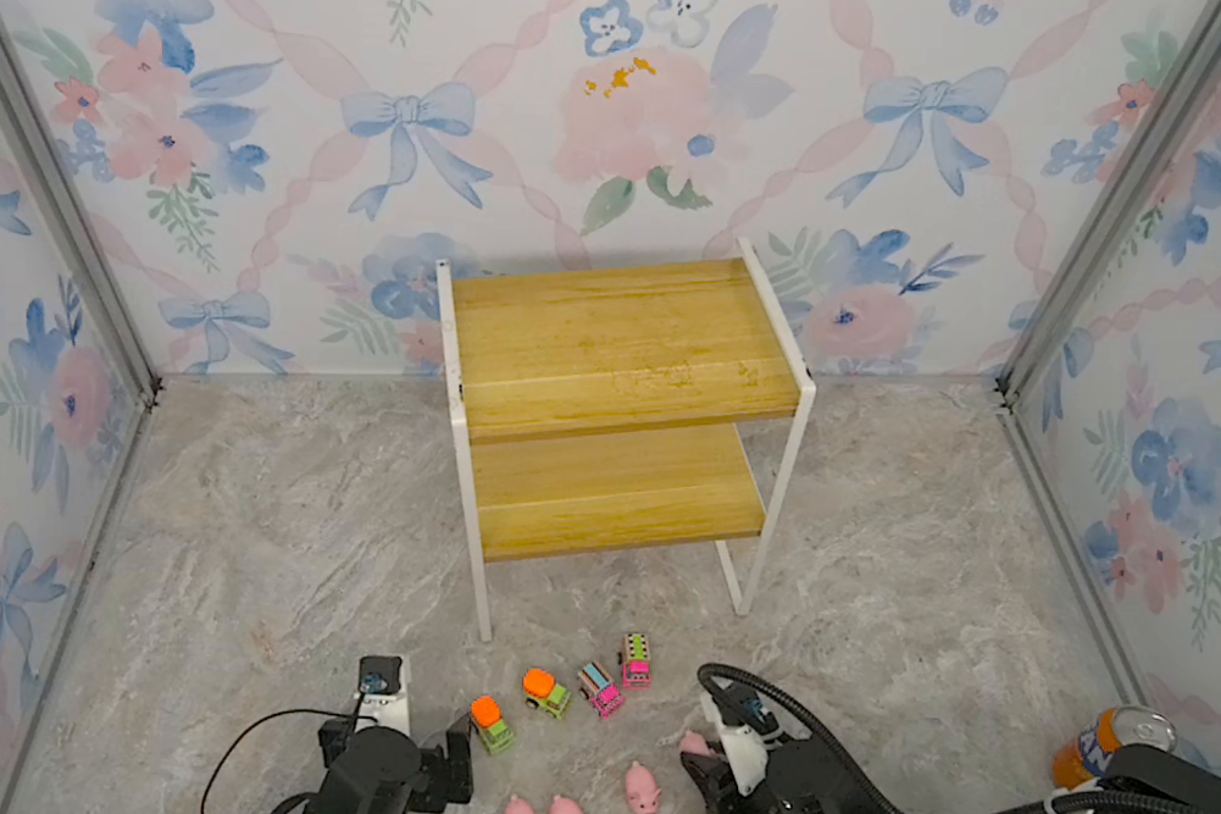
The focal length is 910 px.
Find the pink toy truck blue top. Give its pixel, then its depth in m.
(594, 681), 0.922 m
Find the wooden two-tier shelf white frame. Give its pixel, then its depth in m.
(586, 393), 0.761 m
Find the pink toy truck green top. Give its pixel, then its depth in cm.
(638, 666), 93.3 cm
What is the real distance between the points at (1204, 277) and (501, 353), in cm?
73.0
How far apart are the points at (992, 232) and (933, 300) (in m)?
0.11
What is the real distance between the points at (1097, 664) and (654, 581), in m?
0.48
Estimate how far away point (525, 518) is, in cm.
89.3
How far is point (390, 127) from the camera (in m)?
0.99
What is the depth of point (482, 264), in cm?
112.0
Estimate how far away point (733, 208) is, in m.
1.05
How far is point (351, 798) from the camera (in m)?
0.65
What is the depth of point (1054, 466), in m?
1.18
